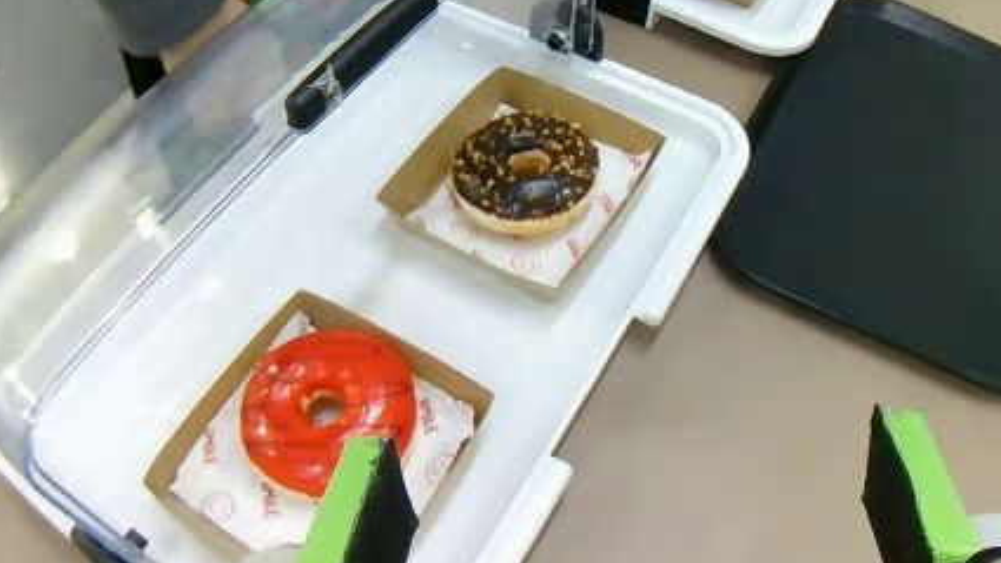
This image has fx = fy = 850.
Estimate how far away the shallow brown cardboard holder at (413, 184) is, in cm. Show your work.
Real span ≈ 13.4 cm
Opposite edges: (433, 132), (619, 224)
Span in the image = √((619 − 433)² + (224 − 132)²) = 208 px
Depth = focal length × real span / span in the image = 850 × 13.4 / 208 = 54.8 cm
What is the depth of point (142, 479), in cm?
40.3
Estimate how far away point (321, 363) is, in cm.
42.3
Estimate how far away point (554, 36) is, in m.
0.588
